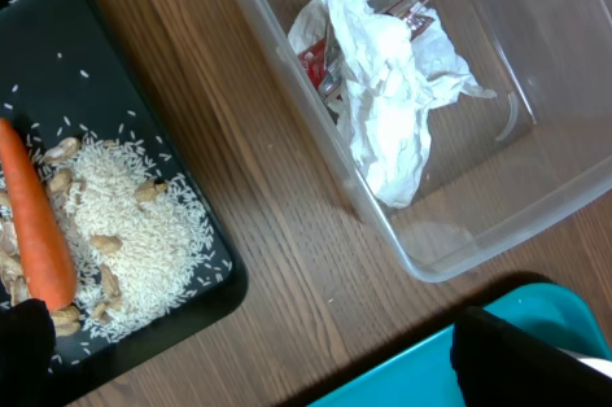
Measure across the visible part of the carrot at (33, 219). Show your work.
Physical size ~ 13.5 cm
Edges: (2, 118), (61, 308)
Apparent size = sqrt((61 - 2)**2 + (308 - 118)**2) = 199 px
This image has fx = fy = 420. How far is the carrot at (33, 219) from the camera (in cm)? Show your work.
Distance from the camera = focal length * physical size / apparent size = 420 * 13.5 / 199 = 28.5 cm
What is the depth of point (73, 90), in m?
0.299
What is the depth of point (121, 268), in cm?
30.3
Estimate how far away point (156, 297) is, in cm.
30.9
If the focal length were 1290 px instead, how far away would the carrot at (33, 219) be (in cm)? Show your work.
Distance from the camera = focal length * physical size / apparent size = 1290 * 13.5 / 199 = 87.5 cm
